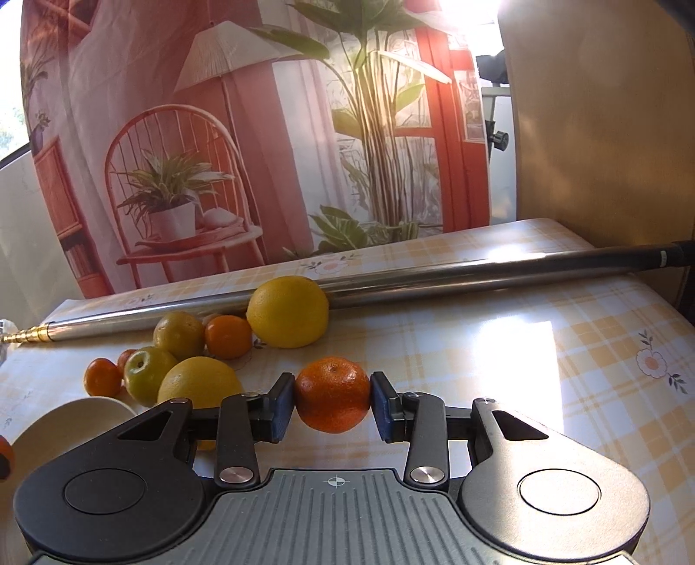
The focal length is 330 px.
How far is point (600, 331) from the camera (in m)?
0.186
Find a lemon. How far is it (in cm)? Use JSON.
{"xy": [288, 308], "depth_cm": 22.7}
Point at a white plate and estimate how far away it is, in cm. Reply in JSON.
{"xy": [76, 422], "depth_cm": 18.7}
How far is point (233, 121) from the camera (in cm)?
56.8
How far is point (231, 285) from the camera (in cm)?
38.4
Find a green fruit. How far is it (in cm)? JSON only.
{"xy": [148, 365], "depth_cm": 20.2}
